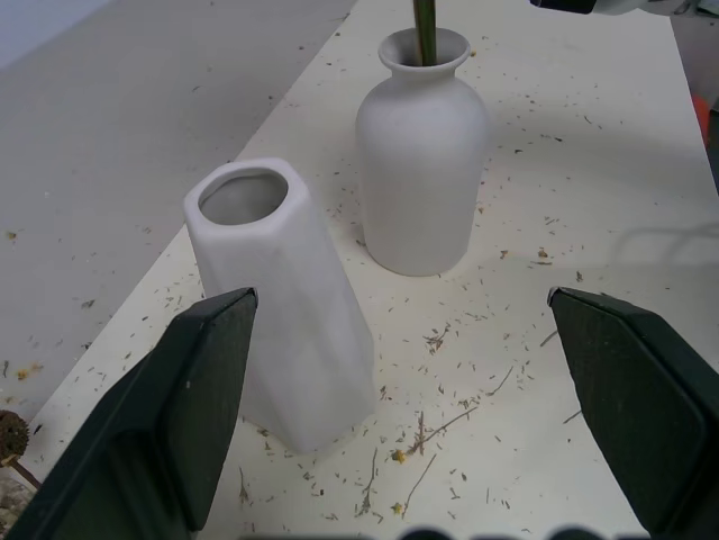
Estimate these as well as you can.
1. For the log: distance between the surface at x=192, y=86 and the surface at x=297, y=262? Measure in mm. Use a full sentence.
Going straight from the surface at x=192, y=86 to the surface at x=297, y=262 covers 428 millimetres.
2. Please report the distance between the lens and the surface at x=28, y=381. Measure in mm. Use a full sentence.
The camera is separated from the surface at x=28, y=381 by 265 millimetres.
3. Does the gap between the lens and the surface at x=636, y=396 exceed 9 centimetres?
no
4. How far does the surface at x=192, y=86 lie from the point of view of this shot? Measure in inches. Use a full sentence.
The distance between the lens and the surface at x=192, y=86 is 19.0 inches.
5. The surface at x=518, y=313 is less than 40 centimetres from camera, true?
yes
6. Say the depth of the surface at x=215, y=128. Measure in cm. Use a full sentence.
Along the camera's viewing axis, the surface at x=215, y=128 is 42.6 centimetres out.
